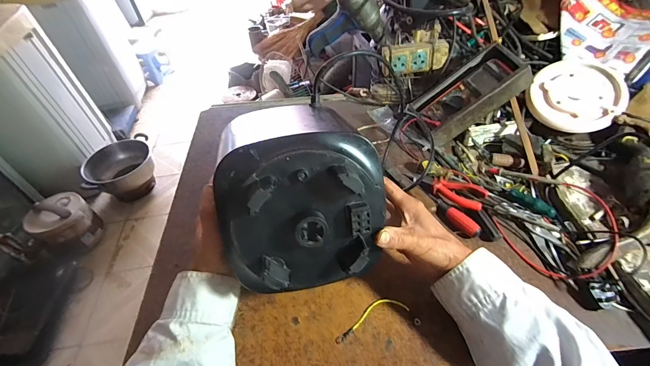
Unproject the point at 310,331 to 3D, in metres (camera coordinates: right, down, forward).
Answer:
(-0.019, 0.191, 0.410)

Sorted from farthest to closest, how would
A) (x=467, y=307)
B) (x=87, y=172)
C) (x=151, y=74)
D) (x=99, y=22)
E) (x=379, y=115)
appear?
1. (x=151, y=74)
2. (x=99, y=22)
3. (x=87, y=172)
4. (x=379, y=115)
5. (x=467, y=307)

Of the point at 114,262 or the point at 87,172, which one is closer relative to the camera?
the point at 114,262

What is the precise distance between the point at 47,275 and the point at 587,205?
1797 millimetres

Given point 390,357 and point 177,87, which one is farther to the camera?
point 177,87

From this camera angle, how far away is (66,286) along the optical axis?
1.311 meters

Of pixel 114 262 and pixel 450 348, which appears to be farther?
pixel 114 262

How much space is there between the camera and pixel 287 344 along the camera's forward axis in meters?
0.399

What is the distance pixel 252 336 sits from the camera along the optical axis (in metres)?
0.406

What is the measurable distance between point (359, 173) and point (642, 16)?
2.566ft

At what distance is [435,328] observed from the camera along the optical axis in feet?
1.358

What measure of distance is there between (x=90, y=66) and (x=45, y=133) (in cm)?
85.0

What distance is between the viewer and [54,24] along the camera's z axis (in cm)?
177.4

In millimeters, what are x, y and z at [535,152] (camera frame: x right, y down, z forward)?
(385, -56, 580)

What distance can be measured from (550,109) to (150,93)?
263.1 centimetres

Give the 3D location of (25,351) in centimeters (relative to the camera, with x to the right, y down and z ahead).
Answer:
(-107.2, 60.2, 113.6)

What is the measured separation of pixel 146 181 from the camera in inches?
66.18

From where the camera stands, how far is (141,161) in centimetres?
166.2

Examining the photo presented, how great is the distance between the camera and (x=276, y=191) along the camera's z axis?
0.307 m

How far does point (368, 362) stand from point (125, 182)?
166.1 cm

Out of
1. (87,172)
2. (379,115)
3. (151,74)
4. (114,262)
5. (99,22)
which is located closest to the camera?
(379,115)

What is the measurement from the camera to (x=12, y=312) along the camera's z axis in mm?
1201

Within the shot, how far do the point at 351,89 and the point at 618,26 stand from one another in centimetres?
57.2
